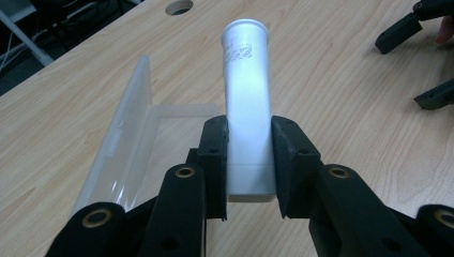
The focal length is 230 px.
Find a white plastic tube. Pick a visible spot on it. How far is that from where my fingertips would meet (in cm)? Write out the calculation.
Where the fingertips would meet: at (246, 144), depth ≈ 11.4 cm
White plastic tube: at (251, 181), depth ≈ 9.1 cm
Forward = object depth - fingertip depth = 9.1 - 11.4 = -2.3 cm
Right of the fingertips ≈ 0.0 cm
Down from the fingertips ≈ 1.3 cm
Total distance = sqrt(forward^2 + right^2 + down^2) = sqrt((-2.3)^2 + 0.0^2 + 1.3^2) = 2.6 cm
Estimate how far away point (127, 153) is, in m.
0.194
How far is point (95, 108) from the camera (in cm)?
28.9
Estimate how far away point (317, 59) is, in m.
0.274
